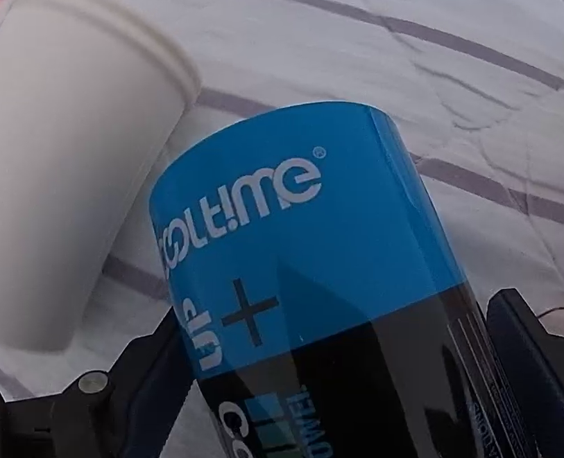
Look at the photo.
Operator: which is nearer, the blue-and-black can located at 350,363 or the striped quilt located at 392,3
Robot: The blue-and-black can is closer.
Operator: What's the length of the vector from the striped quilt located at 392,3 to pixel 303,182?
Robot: Just about 127 mm.
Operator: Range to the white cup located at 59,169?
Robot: Looks like 94 mm.
